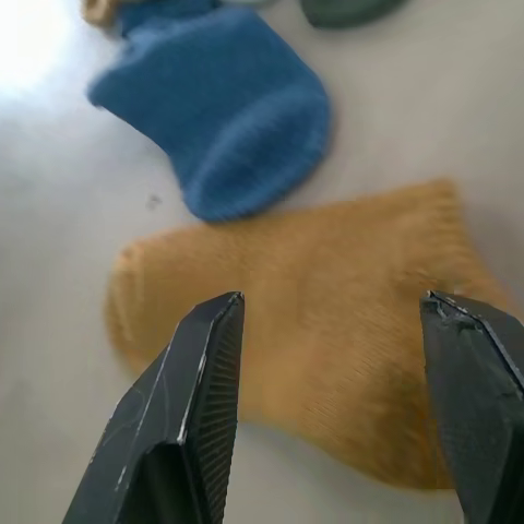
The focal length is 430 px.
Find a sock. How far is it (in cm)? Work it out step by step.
Position in the image: (211, 84)
Opposite edges: (158, 143), (277, 35)
Apparent size = √((277 − 158)² + (143 − 35)²) = 161 px
Actual size ≈ 7.5 cm
Depth = focal length × actual size / apparent size = 430 × 7.5 / 161 = 20.0 cm
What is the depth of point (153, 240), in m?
0.183
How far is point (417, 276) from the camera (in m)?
0.119
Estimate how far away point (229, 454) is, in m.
0.078
